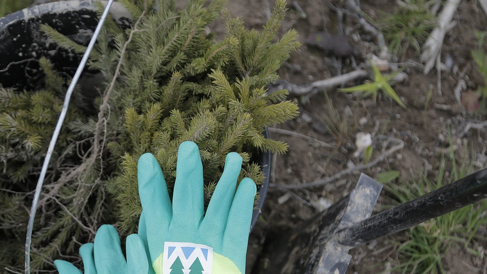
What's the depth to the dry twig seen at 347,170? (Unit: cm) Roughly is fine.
87 centimetres
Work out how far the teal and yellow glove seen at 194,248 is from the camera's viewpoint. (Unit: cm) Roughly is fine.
59 centimetres
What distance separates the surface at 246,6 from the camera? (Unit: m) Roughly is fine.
0.91 metres
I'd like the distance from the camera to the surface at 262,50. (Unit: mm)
616 millimetres
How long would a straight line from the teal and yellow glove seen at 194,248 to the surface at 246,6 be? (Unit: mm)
488 millimetres
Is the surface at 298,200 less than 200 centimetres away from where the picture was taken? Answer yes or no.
Yes
